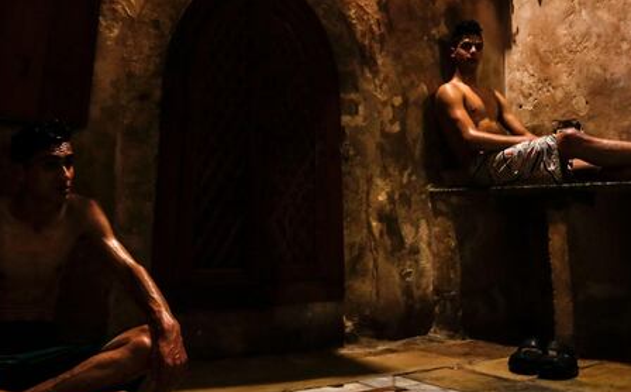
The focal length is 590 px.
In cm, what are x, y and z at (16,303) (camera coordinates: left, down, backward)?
(133, 47, -272)

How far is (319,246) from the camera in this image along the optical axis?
4.25 m

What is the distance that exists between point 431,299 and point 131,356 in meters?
2.78

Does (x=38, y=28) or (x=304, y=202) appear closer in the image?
(x=38, y=28)

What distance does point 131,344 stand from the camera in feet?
8.40

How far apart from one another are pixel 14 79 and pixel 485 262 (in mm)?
3622

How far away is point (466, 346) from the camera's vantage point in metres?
4.45

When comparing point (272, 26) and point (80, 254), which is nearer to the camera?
point (80, 254)

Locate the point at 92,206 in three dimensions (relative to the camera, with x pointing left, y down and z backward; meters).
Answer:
(1.08, 0.05, -2.90)

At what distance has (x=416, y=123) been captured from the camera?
491cm

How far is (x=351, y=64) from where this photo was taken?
15.2 feet

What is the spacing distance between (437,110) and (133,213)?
8.55 feet

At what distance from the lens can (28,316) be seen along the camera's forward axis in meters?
2.76

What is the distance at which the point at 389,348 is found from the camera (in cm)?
430

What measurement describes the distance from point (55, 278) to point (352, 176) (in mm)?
2324

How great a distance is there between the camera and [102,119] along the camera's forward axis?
3622 millimetres

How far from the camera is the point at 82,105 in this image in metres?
3.53

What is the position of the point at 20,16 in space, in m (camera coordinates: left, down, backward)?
(1.70, -1.04, -3.37)

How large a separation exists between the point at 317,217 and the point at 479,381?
158 centimetres

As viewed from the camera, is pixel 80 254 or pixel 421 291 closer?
pixel 80 254

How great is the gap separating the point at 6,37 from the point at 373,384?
278 centimetres
